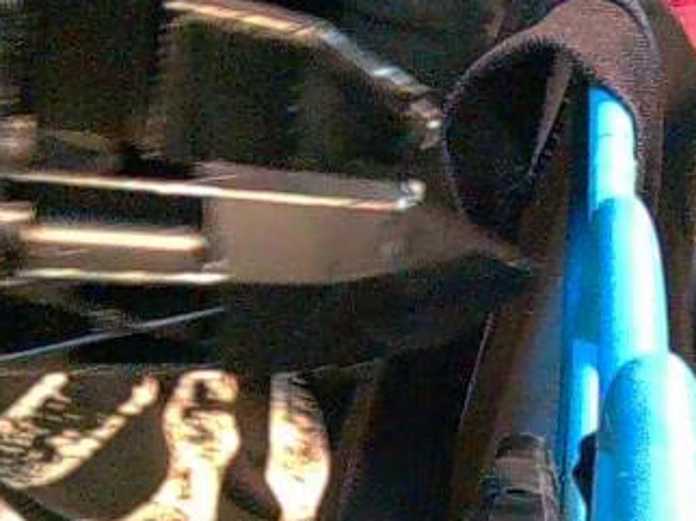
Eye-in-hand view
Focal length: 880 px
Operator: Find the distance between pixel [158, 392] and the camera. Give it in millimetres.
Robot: 416 millimetres
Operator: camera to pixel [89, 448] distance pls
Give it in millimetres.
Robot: 408 millimetres
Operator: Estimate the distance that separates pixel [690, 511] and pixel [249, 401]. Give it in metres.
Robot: 0.401 metres
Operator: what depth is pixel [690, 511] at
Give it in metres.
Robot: 0.059 metres
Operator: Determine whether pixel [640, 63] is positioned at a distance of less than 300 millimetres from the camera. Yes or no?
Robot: Yes
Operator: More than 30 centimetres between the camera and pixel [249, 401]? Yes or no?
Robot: Yes
